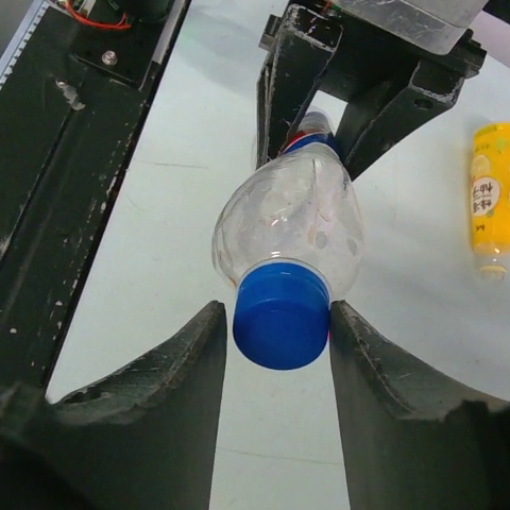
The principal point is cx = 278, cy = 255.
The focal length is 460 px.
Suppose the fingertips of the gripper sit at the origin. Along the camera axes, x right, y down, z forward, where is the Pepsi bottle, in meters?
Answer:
(0.006, -0.031, 0.017)
